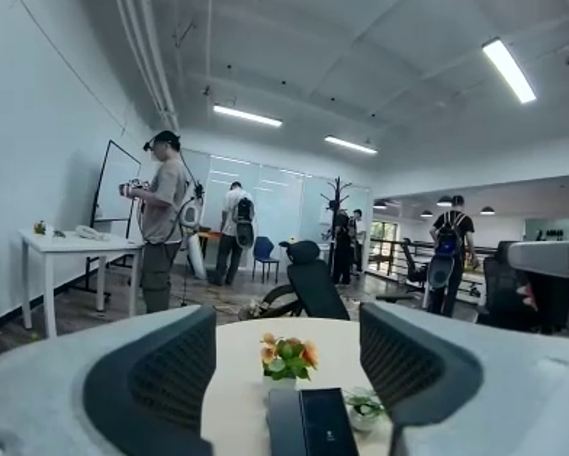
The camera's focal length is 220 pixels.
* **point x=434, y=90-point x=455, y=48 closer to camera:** Point x=455, y=48
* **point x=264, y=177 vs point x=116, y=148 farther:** Point x=264, y=177
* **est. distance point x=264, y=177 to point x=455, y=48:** 4.2 m
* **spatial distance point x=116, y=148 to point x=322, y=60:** 3.2 m
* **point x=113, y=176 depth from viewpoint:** 2.2 m
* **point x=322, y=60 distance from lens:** 2.9 m
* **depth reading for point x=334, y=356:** 0.6 m
